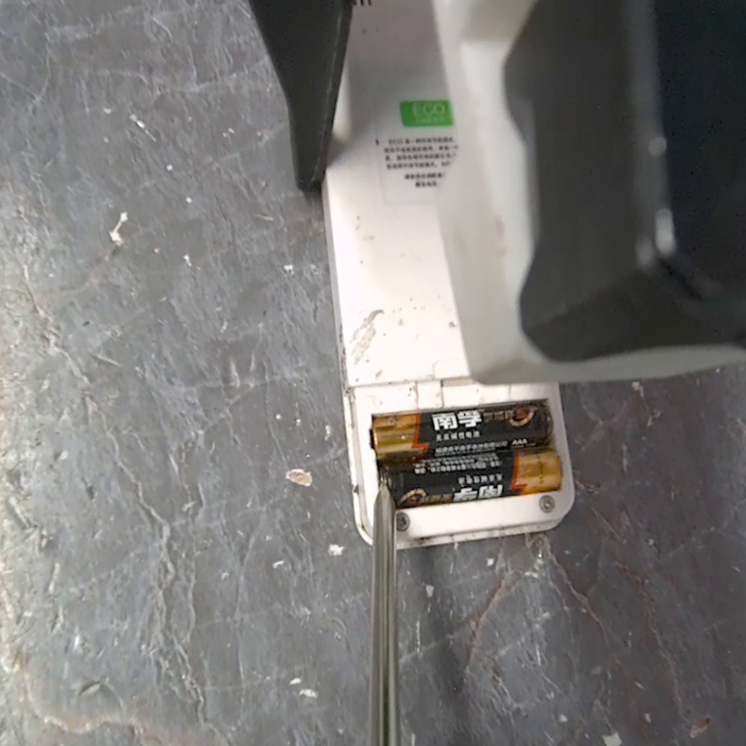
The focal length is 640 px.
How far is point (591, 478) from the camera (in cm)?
17.3
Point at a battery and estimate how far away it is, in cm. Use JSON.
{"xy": [485, 475], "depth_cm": 15.5}
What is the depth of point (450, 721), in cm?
15.6
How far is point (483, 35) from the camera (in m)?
0.060
